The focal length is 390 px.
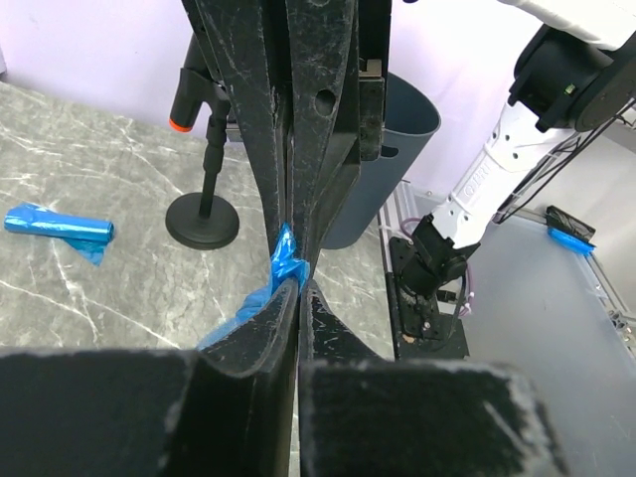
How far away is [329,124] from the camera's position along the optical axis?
0.442ft

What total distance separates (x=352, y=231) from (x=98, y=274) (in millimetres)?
368

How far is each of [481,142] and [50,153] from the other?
782 millimetres

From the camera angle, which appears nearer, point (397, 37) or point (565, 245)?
point (397, 37)

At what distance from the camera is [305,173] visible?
0.14m

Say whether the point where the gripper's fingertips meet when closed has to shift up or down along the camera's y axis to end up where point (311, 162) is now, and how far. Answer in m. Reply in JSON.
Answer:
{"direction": "up", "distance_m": 0.046}

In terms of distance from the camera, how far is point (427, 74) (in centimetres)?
69.8

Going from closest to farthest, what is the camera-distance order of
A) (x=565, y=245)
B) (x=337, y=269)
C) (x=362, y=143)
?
1. (x=362, y=143)
2. (x=337, y=269)
3. (x=565, y=245)

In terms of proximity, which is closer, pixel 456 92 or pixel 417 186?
pixel 456 92

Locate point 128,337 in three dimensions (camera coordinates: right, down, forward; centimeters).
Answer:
(-22.0, 11.3, 45.3)

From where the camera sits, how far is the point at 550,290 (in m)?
0.78

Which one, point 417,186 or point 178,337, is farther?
point 417,186

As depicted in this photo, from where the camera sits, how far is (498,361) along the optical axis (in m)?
0.61

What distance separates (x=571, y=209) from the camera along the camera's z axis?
96.8 cm

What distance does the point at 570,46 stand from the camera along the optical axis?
1.156 feet

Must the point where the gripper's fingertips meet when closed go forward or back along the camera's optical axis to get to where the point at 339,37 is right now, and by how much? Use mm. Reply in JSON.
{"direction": "back", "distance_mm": 29}

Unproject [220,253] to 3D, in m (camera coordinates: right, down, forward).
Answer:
(-0.143, 0.019, 0.575)

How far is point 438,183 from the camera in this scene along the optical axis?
871 mm

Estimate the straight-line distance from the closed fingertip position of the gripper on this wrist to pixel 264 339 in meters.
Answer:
0.06

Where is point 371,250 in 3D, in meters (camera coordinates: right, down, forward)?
(0.096, 0.017, 0.687)

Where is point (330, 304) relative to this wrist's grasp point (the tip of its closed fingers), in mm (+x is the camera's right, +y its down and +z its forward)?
(26, 77, 430)

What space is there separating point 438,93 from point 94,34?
61.1cm

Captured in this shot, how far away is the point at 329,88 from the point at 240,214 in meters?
0.53

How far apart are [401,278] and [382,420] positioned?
2.066 feet

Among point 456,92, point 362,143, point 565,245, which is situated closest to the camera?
point 362,143

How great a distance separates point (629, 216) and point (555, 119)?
0.84 m

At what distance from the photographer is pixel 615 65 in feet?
1.09
